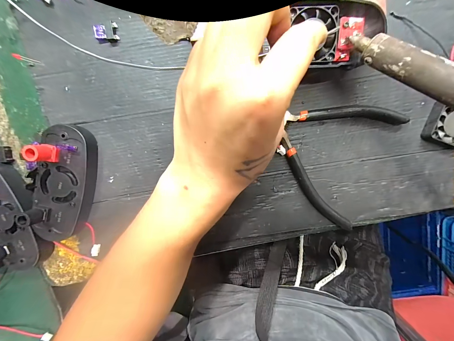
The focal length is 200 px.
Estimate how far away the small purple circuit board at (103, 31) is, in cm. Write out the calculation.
Edges: (92, 28), (118, 28)
Actual size ≈ 2.4 cm
Size in pixels = 118 − 92 = 26 px
Distance from the camera = focal length × actual size / size in pixels = 200 × 2.4 / 26 = 18.5 cm
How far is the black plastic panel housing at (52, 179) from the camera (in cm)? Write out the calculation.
Edges: (61, 123), (52, 241)
Actual size ≈ 11.4 cm
Size in pixels = √((61 − 52)² + (241 − 123)²) = 118 px
Distance from the camera = focal length × actual size / size in pixels = 200 × 11.4 / 118 = 19.3 cm
